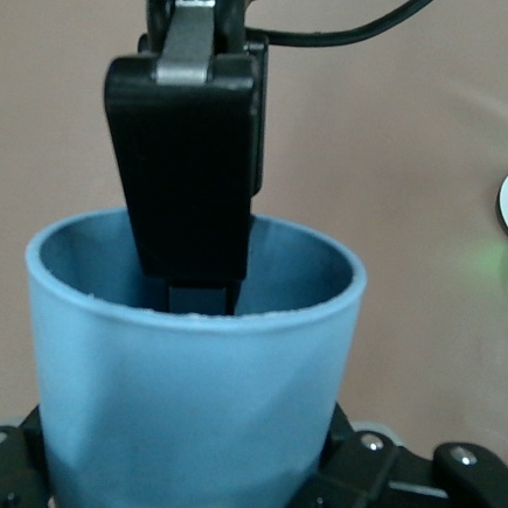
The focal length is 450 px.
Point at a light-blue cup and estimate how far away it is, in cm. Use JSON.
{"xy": [172, 411], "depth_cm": 7.7}
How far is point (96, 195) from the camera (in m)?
0.591
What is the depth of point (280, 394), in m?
0.082
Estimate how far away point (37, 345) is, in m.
0.090
